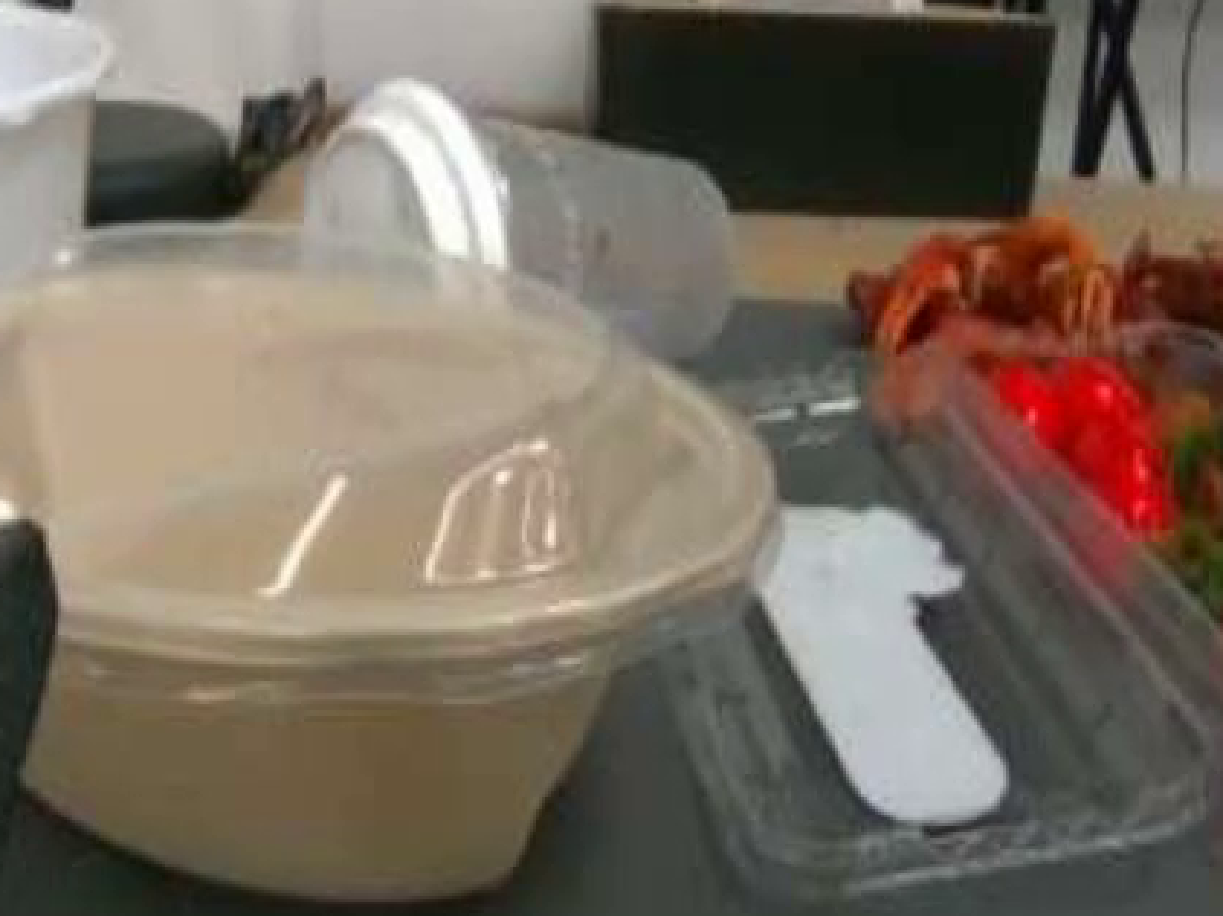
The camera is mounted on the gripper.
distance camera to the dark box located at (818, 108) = 700 mm
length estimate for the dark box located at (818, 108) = 220 mm
